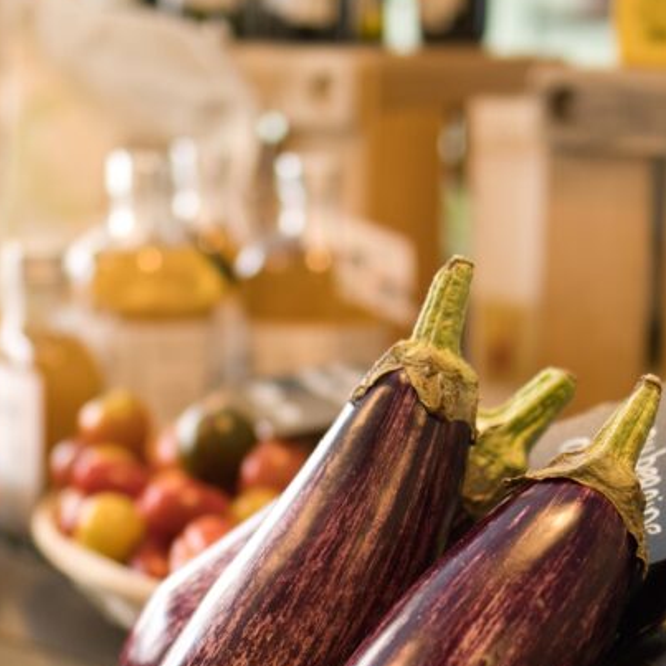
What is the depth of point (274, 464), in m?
1.045
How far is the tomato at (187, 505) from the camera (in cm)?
103.0
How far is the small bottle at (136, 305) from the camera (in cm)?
126.0
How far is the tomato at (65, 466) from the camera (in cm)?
115.5
